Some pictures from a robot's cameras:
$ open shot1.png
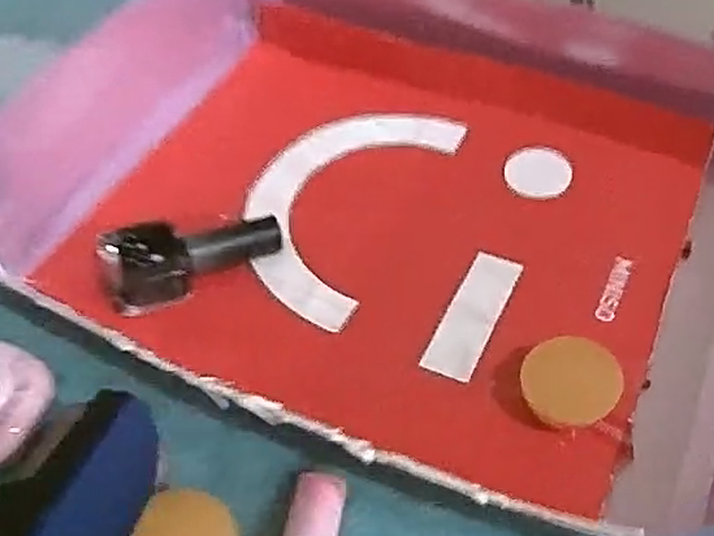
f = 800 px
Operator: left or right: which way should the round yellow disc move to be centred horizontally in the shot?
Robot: left
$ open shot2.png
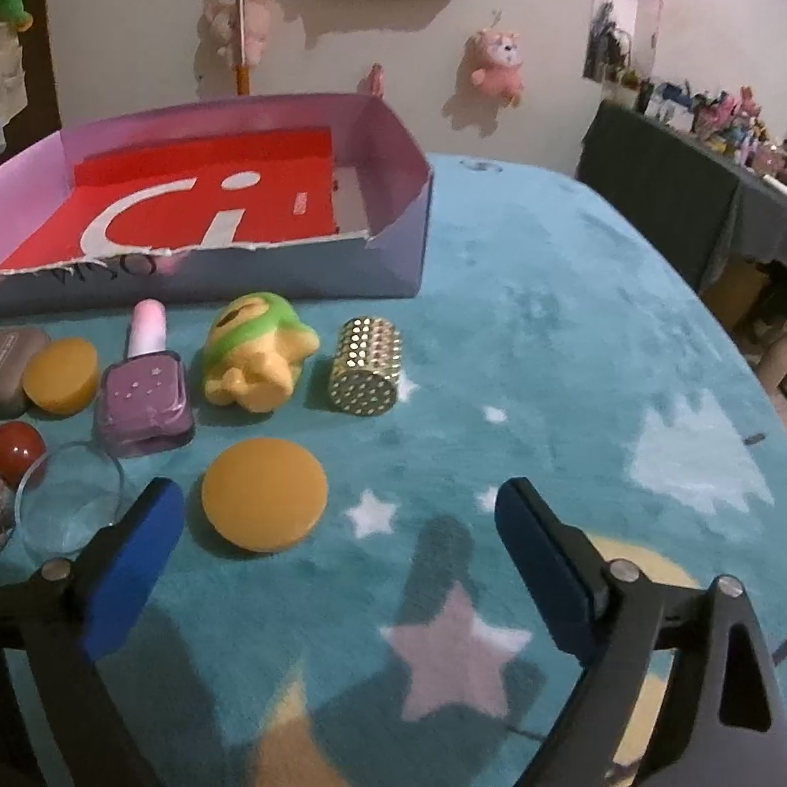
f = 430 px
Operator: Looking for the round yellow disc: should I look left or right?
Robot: left
